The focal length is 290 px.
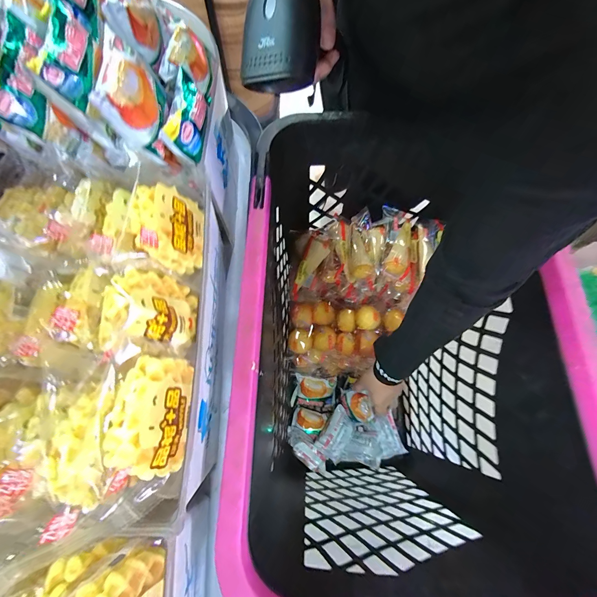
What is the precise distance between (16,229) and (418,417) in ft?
2.264

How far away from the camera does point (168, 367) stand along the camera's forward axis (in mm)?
210

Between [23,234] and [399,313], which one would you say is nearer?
[23,234]

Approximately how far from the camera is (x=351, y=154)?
17.90 inches

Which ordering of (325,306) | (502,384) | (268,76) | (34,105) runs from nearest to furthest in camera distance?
(268,76) < (34,105) < (502,384) < (325,306)

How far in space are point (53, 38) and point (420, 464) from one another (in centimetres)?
80.9

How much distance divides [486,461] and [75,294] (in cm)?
54.1

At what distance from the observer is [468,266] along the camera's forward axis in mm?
279

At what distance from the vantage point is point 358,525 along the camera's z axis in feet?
1.249

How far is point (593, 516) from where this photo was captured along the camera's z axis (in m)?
0.279

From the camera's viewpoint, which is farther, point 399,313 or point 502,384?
point 399,313

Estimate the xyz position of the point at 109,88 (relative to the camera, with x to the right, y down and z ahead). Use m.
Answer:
(-0.155, -0.172, 0.237)

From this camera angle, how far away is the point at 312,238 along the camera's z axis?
51.7 cm

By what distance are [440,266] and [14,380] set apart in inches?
15.32

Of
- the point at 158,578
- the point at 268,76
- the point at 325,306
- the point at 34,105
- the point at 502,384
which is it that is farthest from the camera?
the point at 325,306

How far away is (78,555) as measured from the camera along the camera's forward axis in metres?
0.180

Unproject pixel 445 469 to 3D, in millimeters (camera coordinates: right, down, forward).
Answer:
(271, 316, 534)

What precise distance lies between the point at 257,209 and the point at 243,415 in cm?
22.8

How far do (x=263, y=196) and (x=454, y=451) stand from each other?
0.510m

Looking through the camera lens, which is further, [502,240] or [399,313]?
[399,313]

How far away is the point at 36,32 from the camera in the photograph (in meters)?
0.248

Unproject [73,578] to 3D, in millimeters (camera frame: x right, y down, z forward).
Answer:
(-135, 169, 174)

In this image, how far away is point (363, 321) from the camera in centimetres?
57.1
